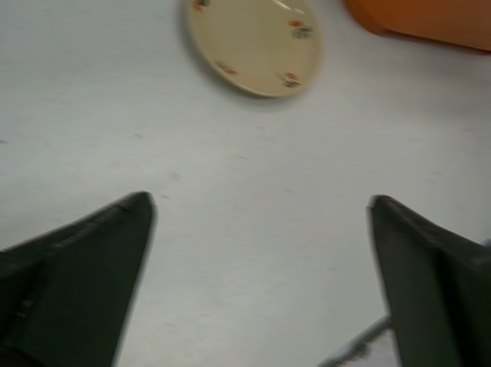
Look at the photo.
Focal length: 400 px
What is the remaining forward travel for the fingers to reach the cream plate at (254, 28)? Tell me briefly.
284 mm ahead.

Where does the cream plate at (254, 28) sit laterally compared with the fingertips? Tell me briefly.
17 mm left, approximately.

